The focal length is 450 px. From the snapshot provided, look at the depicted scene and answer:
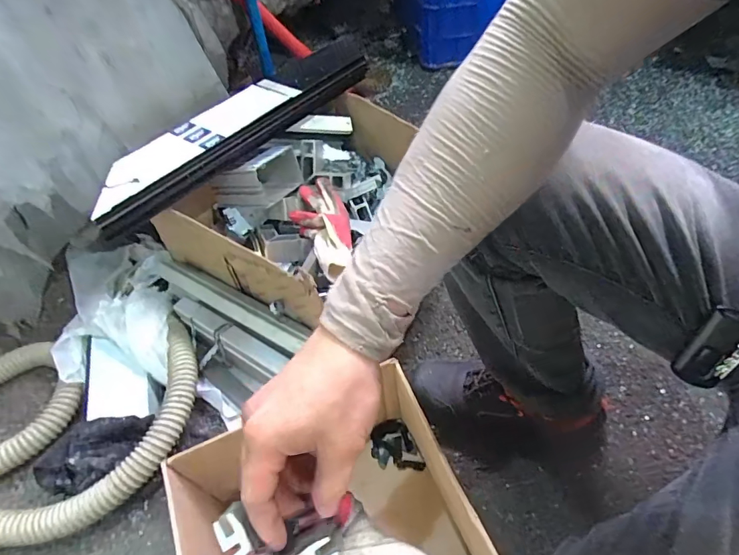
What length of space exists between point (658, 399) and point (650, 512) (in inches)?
18.14

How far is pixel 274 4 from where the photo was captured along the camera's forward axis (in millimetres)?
1196

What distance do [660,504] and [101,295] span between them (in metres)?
0.949

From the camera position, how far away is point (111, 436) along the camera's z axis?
68.4 centimetres

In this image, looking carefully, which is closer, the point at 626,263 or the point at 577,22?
the point at 577,22

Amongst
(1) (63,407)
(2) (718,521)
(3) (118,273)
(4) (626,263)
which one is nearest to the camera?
(2) (718,521)

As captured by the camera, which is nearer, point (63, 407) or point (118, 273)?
point (63, 407)

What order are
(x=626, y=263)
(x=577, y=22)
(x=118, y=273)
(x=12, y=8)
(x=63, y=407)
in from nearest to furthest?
(x=577, y=22)
(x=626, y=263)
(x=12, y=8)
(x=63, y=407)
(x=118, y=273)

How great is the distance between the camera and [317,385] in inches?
11.13

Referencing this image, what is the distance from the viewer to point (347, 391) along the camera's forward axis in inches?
11.07

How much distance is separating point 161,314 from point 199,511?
1.231 feet

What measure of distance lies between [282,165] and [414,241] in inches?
29.52

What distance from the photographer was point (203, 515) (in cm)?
51.7

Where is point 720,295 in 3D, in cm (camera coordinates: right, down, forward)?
(28.0, 1.5, 35.8)

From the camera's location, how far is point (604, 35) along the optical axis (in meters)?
0.260

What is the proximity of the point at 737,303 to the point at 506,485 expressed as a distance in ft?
1.371

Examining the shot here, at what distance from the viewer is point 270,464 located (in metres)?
0.277

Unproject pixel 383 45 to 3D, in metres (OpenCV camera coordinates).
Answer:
(0.051, -0.857, 1.657)

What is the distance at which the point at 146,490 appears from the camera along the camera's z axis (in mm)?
676

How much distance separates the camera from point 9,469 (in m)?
0.718

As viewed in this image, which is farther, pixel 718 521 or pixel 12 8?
pixel 12 8

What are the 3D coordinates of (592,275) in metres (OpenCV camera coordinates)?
(0.192, -0.001, 0.386)

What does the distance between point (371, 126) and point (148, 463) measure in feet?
2.565
